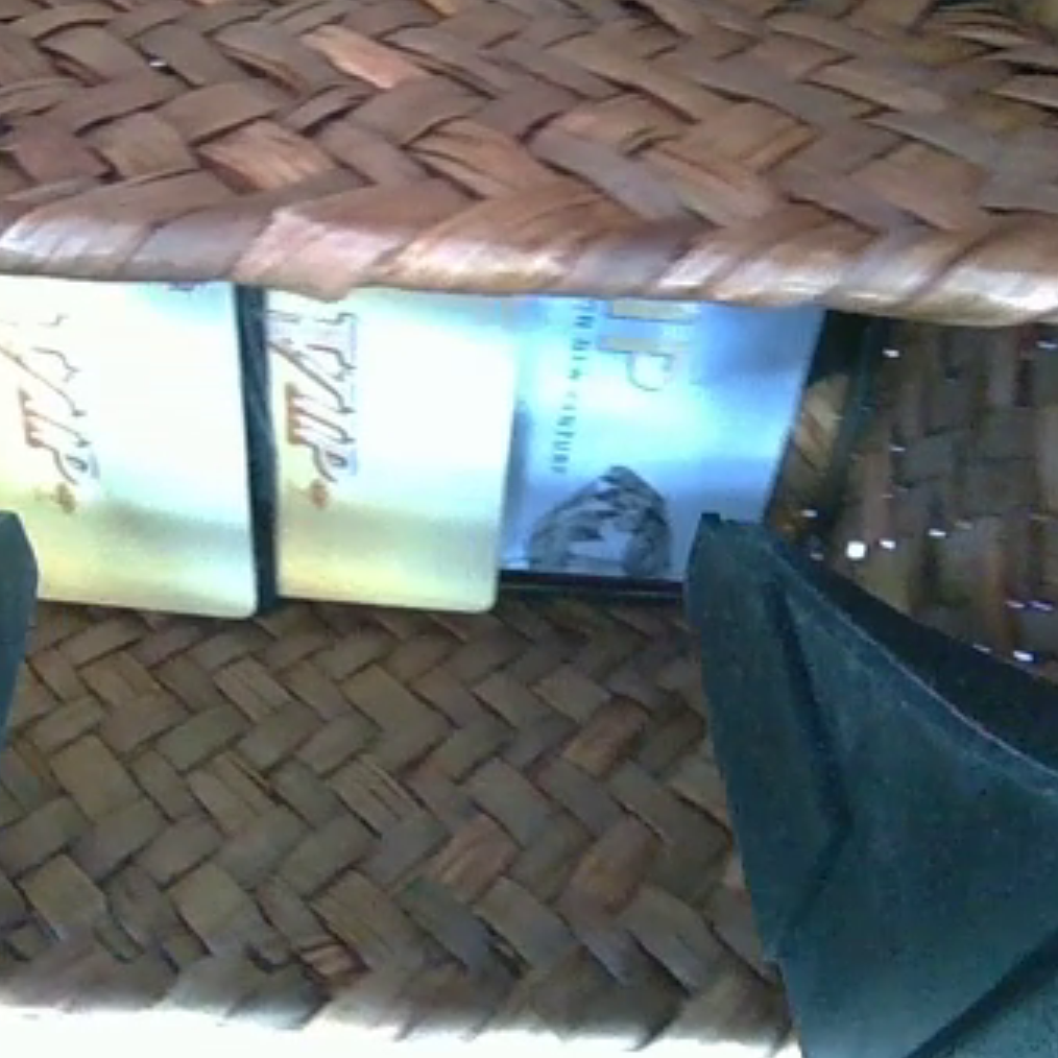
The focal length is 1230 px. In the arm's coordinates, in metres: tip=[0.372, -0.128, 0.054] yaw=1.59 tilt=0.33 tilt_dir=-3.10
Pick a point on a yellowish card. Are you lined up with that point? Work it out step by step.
Yellowish card: at (389, 383)
Spot straight below the gripper: (366, 390)
Error right in the picture ≈ 0.003 m
Error up in the picture ≈ 0.001 m
Picture right, in the arm's axes = (cos(yaw), sin(yaw)) = (cos(1.59), sin(1.59)) = (-0.019, 1.000)
Picture up, in the arm's axes = (-sin(yaw), cos(yaw)) = (-1.000, -0.019)
Move = error right × picture right + error up × picture up = 0.003 × (-0.019, 1.000) + 0.001 × (-1.000, -0.019) = (-0.001, 0.003) m
New position = tip + move = (0.372, -0.128) + (-0.001, 0.003) = (0.371, -0.125) m
Distance to move = √((-0.001)² + 0.003²) = 0.003 m
Lined up (within 0.02 m)? 0.003 < 0.02, so yes
